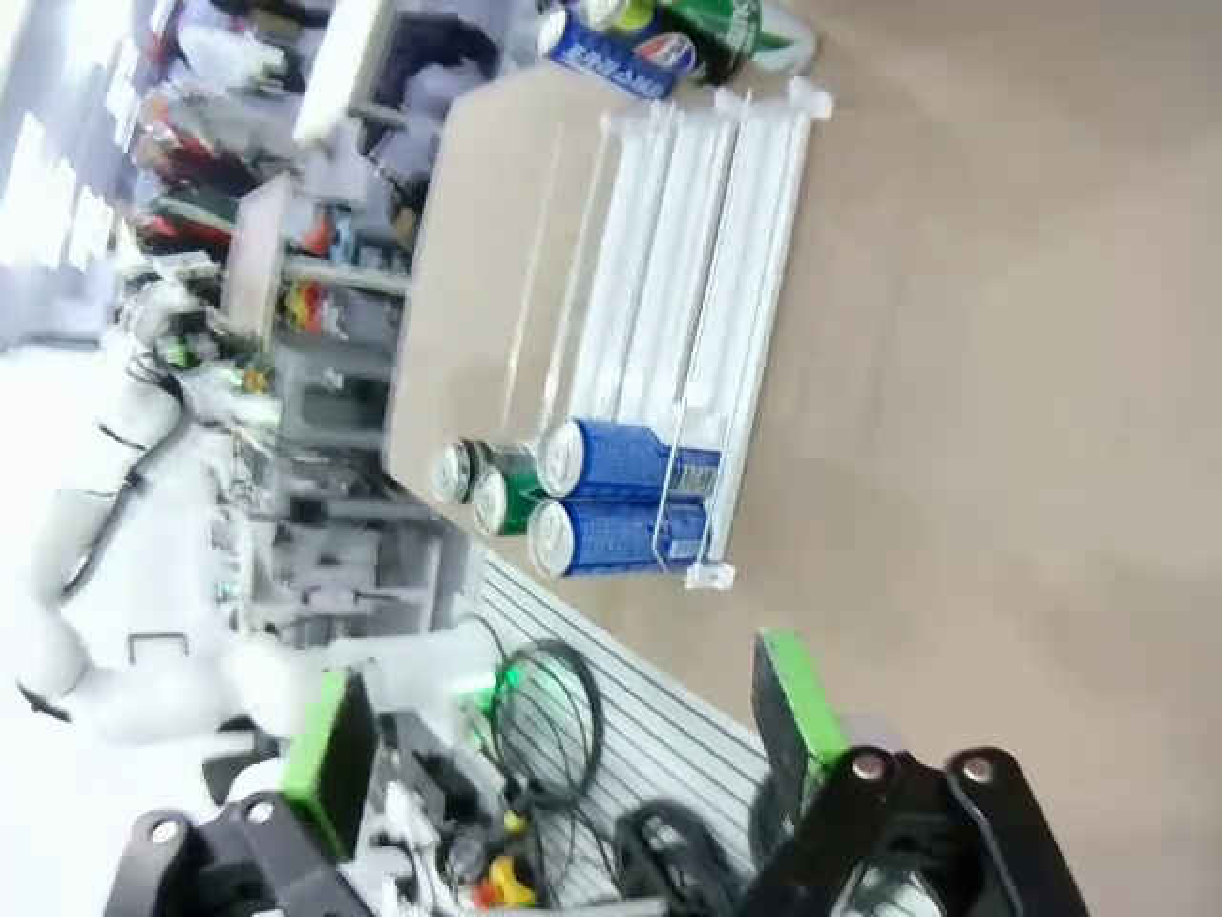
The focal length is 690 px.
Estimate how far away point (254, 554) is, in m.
2.56
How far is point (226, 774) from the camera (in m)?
2.70
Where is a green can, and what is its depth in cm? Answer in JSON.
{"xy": [506, 497], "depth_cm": 49.8}
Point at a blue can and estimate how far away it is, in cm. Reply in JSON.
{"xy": [575, 539], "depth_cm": 43.5}
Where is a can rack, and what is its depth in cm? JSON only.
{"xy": [680, 285], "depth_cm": 55.7}
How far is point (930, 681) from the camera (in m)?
0.38
